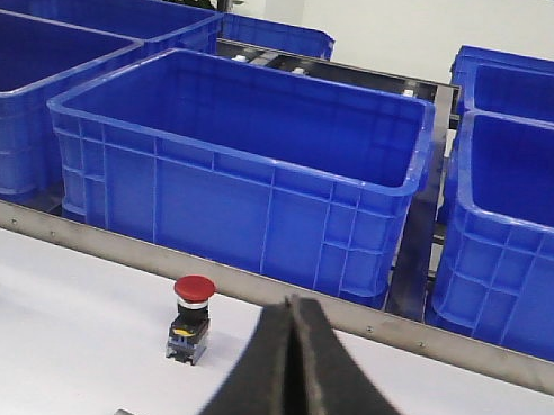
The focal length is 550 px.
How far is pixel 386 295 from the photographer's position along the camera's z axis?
2.107 ft

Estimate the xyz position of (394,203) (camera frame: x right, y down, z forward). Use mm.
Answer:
(118, -5, 554)

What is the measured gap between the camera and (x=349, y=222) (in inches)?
22.85

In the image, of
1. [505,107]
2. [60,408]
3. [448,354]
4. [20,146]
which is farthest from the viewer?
[505,107]

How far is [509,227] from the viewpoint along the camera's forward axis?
1.734 feet

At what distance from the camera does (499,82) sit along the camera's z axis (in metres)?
1.05

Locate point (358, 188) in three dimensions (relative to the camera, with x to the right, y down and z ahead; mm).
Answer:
(82, -19, 556)

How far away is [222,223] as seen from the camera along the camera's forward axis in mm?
635

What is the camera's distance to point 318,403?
0.254 feet

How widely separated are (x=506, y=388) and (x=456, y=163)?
9.75 inches

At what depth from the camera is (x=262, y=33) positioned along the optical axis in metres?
2.08

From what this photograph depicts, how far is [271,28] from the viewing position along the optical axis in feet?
6.78

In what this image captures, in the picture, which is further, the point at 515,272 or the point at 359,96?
the point at 359,96

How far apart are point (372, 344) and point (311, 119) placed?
384mm

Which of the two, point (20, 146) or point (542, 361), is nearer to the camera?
point (542, 361)

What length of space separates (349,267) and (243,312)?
13.1cm

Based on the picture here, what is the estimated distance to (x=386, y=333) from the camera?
61.8 centimetres

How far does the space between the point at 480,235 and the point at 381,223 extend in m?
0.10

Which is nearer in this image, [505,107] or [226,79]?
[226,79]

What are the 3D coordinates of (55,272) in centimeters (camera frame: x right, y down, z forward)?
(-25.4, 7.5, 64.6)

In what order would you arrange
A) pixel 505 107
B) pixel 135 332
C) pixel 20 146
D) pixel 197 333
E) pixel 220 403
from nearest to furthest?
pixel 220 403, pixel 197 333, pixel 135 332, pixel 20 146, pixel 505 107

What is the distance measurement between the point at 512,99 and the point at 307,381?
109.7cm

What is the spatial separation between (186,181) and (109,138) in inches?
3.88
